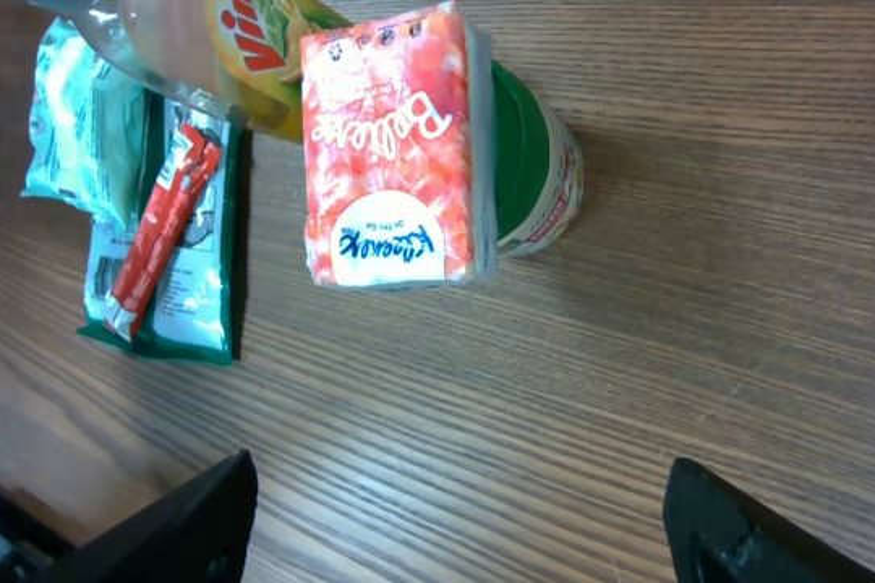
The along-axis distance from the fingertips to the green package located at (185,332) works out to 9 inches.
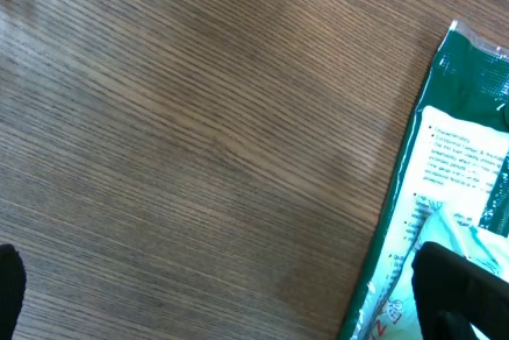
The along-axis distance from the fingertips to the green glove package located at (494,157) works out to 4 inches.
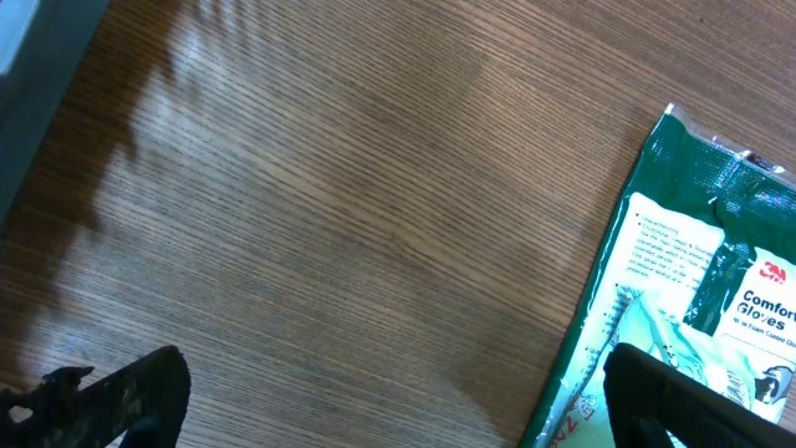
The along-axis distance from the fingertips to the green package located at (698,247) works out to 4 inches.
